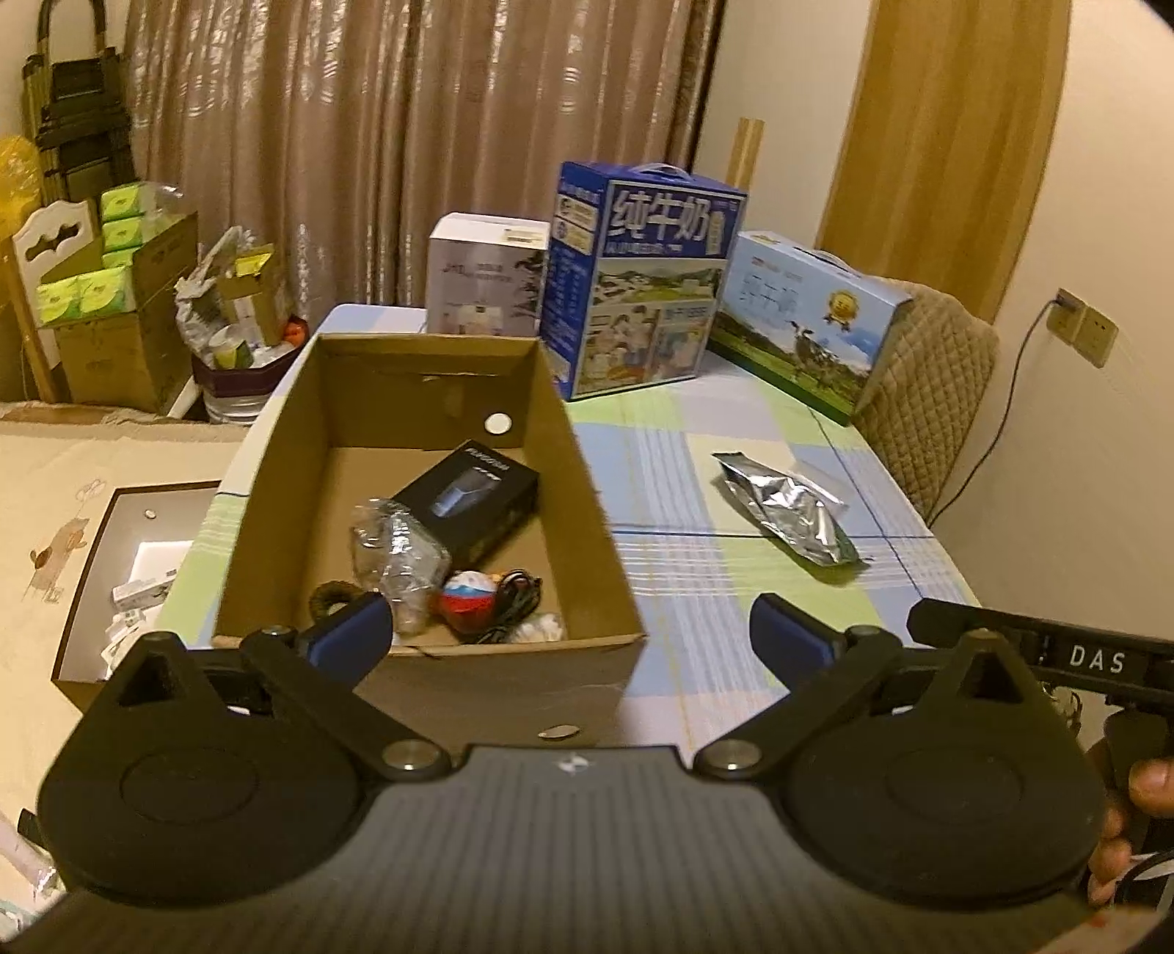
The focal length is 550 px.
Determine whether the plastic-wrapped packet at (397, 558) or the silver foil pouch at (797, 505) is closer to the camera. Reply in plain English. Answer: That's the plastic-wrapped packet.
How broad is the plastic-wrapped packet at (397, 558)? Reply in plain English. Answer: I'd say 9.0cm.
